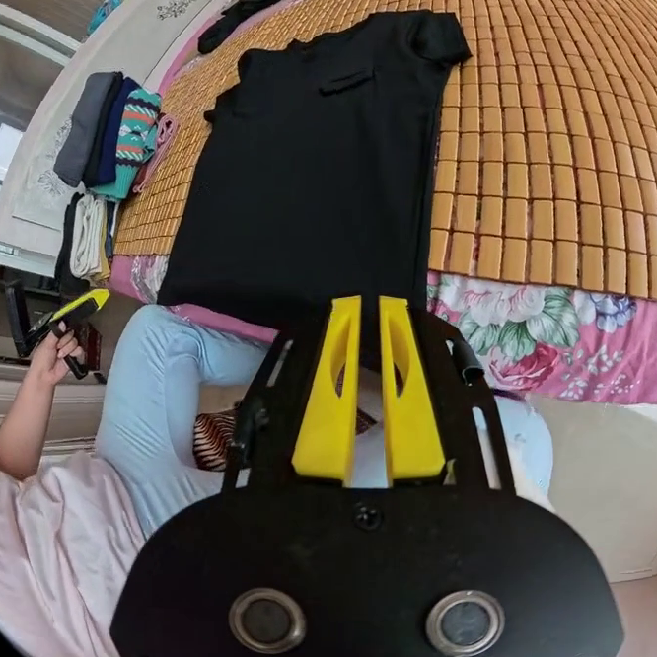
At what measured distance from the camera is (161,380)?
1.494 feet

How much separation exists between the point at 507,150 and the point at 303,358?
0.285m

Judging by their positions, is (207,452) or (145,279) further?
(145,279)

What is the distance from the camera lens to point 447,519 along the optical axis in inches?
1.72

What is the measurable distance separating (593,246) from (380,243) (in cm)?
20.6

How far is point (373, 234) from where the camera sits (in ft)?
0.866

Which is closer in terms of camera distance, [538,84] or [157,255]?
[538,84]

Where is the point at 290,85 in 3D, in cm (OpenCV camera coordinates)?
(-8.5, -43.1, 37.6)

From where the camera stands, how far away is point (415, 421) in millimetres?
68

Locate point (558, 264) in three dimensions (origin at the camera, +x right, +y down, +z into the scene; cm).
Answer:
(19.8, -5.1, 18.0)

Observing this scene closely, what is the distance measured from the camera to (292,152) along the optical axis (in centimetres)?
34.0

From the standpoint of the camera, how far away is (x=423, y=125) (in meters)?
0.240

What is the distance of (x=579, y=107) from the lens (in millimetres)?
149

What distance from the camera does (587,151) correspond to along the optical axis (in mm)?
154

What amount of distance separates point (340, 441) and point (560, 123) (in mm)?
347

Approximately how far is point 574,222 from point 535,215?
3.9cm

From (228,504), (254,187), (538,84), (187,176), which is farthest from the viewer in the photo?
(187,176)

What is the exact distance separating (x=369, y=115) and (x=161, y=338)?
1.728 ft

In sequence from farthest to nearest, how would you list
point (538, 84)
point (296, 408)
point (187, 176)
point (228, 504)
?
point (187, 176) → point (538, 84) → point (296, 408) → point (228, 504)

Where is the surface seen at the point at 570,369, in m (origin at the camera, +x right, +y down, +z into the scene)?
(0.210, 0.043, 0.182)

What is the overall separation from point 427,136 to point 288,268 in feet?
0.715

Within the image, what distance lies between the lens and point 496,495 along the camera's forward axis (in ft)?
0.147
